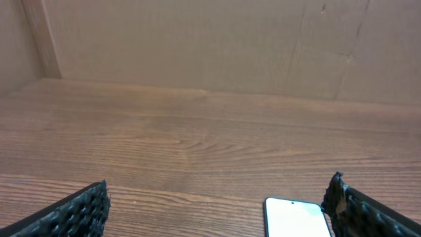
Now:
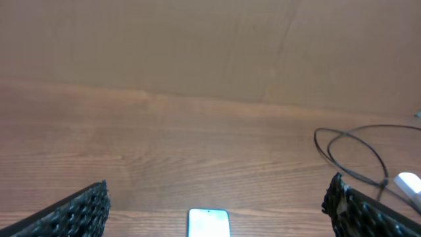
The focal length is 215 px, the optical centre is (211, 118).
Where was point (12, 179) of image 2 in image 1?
[71, 153]
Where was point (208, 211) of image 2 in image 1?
[292, 203]
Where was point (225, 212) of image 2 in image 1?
[316, 205]
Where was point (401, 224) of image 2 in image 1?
on the gripper
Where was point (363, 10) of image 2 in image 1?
out of view
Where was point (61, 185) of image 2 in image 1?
[115, 162]
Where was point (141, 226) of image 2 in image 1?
[203, 212]
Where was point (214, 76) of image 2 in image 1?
[279, 69]
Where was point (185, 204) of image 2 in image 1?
[259, 193]
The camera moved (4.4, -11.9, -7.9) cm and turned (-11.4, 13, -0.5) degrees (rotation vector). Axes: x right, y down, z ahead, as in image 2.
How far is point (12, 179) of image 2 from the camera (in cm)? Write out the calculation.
Same point in image 1: (71, 153)
Lens distortion: small
Corrected for the turn = (71, 153) rotated by (11.4, -13, 0.5) degrees = (-10, 111)
Parallax in y = 111 - 179 = -68 px
Pixels from centre = 111 - 118 = -7 px
Depth = (focal length * move down - pixels from centre * move ahead) / parallax = (215 * (-11.9) - (-7) * (-7.9)) / (-68) = (-2558.5 - 55.3) / (-68) = -2613.8 / (-68) = 38.4 cm
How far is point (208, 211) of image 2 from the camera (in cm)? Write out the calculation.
Same point in image 1: (292, 203)
Lens distortion: small
Corrected for the turn = (292, 203) rotated by (11.4, -13, 0.5) degrees = (236, 154)
Parallax in y = 154 - 211 = -57 px
Pixels from centre = 154 - 118 = 36 px
Depth = (focal length * move down - pixels from centre * move ahead) / parallax = (215 * (-11.9) - 36 * (-7.9)) / (-57) = (-2558.5 - (-284.4)) / (-57) = -2274.1 / (-57) = 39.9 cm
